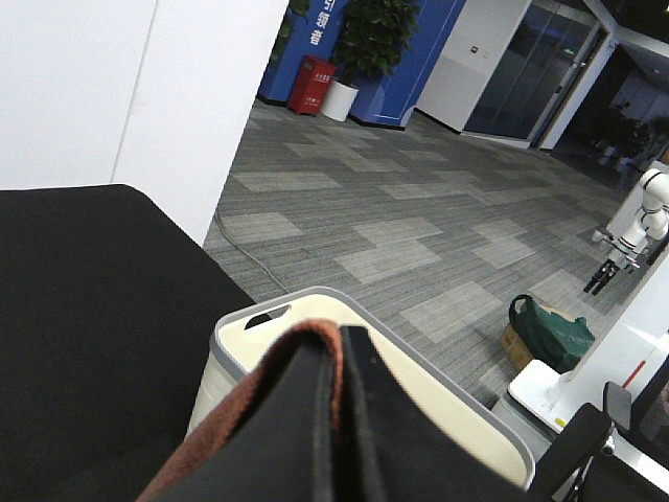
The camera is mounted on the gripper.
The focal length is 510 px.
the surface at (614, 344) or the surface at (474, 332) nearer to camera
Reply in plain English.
The surface at (614, 344) is nearer.

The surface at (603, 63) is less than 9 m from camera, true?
yes

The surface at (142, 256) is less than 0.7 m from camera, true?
no

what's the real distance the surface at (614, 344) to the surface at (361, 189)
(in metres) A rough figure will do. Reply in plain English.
It comes to 2.5 m.

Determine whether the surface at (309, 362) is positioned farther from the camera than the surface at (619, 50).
no

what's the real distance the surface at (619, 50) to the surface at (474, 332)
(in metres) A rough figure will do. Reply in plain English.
Close to 6.0 m.

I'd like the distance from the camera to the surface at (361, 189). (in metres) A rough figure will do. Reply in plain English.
It's about 4.0 m away.

